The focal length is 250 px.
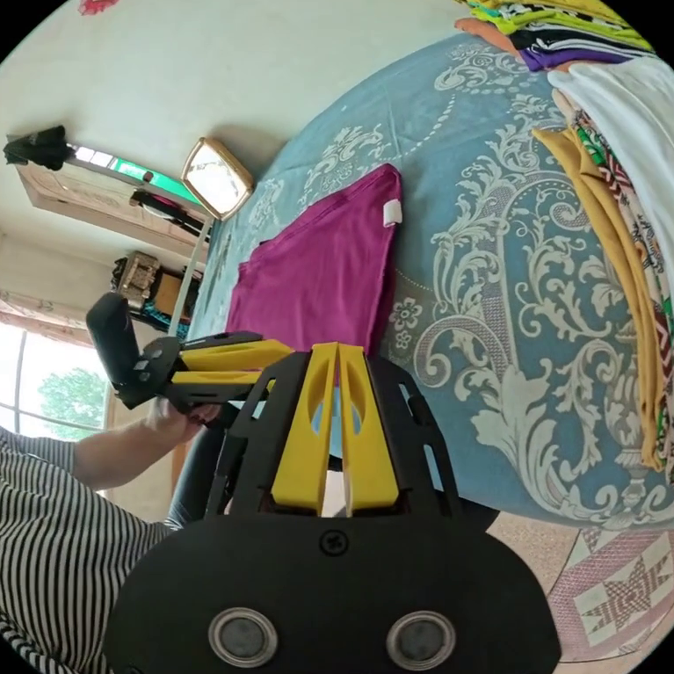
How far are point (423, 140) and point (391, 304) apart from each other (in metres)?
0.316

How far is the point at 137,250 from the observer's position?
1.998 meters

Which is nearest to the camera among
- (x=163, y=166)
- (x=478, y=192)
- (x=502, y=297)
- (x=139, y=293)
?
(x=502, y=297)

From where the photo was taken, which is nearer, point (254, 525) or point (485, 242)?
point (254, 525)

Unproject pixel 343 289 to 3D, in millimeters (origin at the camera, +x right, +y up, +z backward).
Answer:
(9, 71, -363)

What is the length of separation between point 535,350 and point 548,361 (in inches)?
0.60

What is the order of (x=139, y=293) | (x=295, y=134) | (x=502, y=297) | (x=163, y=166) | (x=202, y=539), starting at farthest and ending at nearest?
1. (x=139, y=293)
2. (x=163, y=166)
3. (x=295, y=134)
4. (x=502, y=297)
5. (x=202, y=539)

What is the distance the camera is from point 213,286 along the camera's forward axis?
104.7 centimetres

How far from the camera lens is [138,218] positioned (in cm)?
155.5

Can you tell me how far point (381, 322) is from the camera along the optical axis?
299 millimetres

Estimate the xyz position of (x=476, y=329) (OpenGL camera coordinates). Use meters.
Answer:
(0.134, 0.008, -0.215)

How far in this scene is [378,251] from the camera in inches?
12.82

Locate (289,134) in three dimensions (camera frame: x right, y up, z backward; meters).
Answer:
(-0.203, 0.881, -0.858)

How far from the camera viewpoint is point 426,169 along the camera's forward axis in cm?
31.7

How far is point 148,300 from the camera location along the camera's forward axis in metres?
2.145

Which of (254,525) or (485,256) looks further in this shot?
(485,256)

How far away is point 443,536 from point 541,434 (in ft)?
0.569

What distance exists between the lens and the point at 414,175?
332 millimetres

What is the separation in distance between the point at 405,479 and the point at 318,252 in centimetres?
44.5

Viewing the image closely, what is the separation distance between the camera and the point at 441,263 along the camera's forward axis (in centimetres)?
26.5

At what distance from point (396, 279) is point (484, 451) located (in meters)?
0.223

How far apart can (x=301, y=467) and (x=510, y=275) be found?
0.807 ft

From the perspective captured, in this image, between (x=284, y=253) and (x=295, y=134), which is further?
(x=295, y=134)
